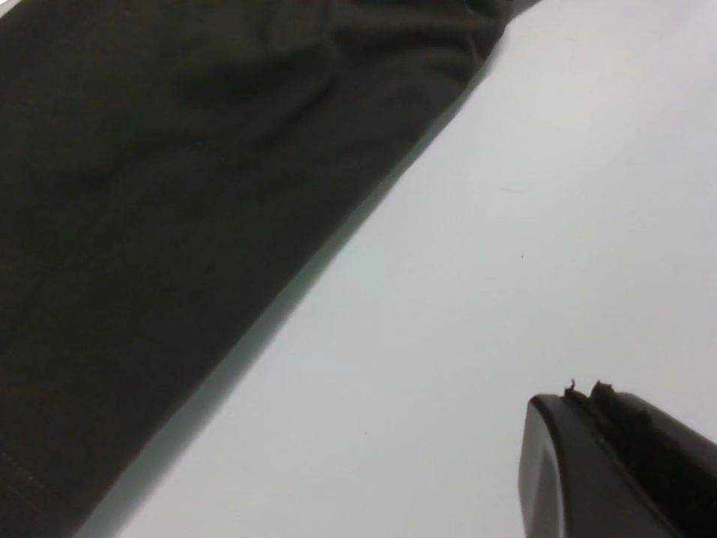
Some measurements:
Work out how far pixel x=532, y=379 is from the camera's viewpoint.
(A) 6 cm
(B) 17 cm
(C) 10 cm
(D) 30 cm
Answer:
(D) 30 cm
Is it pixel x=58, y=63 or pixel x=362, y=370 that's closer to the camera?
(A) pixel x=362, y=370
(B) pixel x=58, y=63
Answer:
(A) pixel x=362, y=370
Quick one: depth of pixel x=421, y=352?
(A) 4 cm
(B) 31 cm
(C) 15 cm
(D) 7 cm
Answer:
(B) 31 cm
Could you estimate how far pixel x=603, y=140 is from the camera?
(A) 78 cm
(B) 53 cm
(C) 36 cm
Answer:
(C) 36 cm
